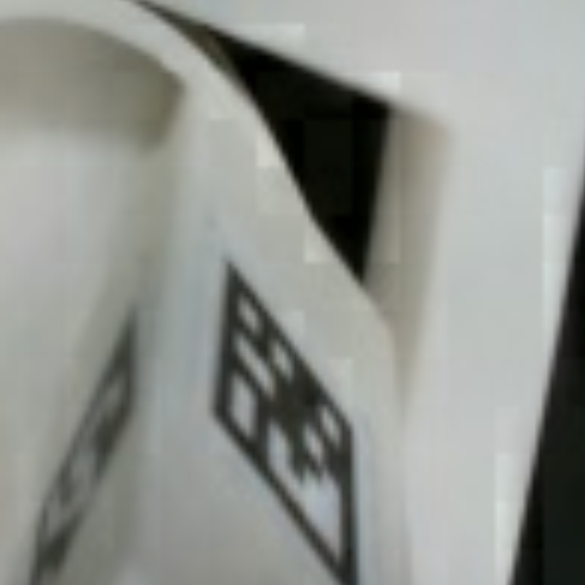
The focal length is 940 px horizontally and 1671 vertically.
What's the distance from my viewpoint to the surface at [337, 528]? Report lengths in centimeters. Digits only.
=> 10.6
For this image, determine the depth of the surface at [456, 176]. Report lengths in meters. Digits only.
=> 0.143
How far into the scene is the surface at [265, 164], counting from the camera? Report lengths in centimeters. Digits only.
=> 13.5
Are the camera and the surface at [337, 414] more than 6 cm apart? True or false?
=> True
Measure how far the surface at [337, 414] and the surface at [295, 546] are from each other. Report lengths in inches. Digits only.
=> 0.9
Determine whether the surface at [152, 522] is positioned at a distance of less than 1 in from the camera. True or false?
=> False
